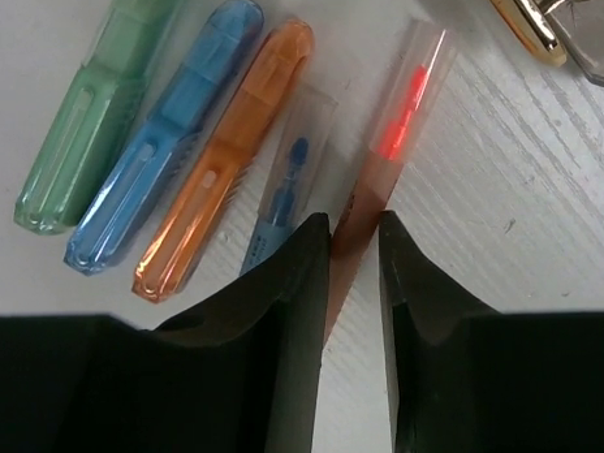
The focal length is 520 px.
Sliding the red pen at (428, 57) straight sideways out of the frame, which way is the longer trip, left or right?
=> left
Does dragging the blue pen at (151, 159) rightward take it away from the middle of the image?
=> no
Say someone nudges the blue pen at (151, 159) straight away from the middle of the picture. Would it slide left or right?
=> left
